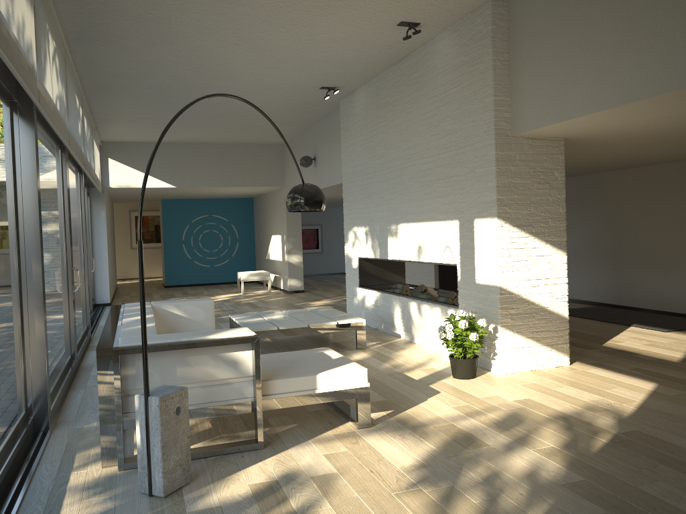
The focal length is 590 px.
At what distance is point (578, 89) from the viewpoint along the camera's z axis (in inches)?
162

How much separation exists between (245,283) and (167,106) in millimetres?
7613

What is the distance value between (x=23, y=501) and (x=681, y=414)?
3733 mm

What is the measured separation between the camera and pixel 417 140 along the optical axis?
241 inches

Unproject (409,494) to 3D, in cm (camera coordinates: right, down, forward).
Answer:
(30, 112, 271)

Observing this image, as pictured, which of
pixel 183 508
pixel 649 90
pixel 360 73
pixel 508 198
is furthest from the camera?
pixel 360 73

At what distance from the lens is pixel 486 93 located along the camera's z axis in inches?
193

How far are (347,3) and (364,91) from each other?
2663 millimetres

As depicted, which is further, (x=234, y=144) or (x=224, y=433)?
(x=234, y=144)

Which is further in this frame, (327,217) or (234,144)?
(327,217)

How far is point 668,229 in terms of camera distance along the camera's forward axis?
7.55 m

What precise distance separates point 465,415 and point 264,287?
9.57 meters

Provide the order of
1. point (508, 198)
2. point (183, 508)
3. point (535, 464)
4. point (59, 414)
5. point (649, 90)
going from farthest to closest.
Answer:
point (508, 198)
point (59, 414)
point (649, 90)
point (535, 464)
point (183, 508)

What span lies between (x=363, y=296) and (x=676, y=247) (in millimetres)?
3984

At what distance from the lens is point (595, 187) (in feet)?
28.6

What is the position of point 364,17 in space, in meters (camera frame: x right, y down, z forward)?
(0.18, -1.99, 5.09)

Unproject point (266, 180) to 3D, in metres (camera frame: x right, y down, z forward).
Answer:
(-1.54, -1.40, 12.02)

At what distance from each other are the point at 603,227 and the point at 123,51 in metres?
6.74

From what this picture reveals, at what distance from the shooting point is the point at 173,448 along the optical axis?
9.27 feet

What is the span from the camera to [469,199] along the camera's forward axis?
521cm

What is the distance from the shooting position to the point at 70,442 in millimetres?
3595

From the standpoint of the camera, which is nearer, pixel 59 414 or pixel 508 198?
pixel 59 414

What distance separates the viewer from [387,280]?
8.04 meters
